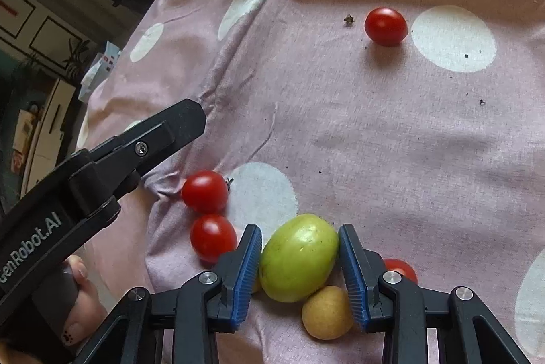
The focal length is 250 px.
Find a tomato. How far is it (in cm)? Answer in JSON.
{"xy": [386, 26], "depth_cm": 13.5}
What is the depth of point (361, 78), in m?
0.151
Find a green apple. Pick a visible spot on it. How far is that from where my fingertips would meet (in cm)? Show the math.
Where the fingertips would meet: at (304, 236), depth ≈ 12.9 cm
Green apple: at (299, 255), depth ≈ 10.0 cm
Forward = object depth − fingertip depth = 10.0 − 12.9 = -2.9 cm
Right of the fingertips ≈ -0.2 cm
Down from the fingertips ≈ 0.0 cm
Distance = √(forward² + right² + down²) = √((-2.9)² + (-0.2)² + 0.0²) = 2.9 cm
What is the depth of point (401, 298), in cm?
6.4
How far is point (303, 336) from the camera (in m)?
0.101
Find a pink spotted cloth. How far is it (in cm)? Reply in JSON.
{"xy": [466, 148], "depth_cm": 11.6}
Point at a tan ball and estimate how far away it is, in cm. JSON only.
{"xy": [326, 315], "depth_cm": 9.6}
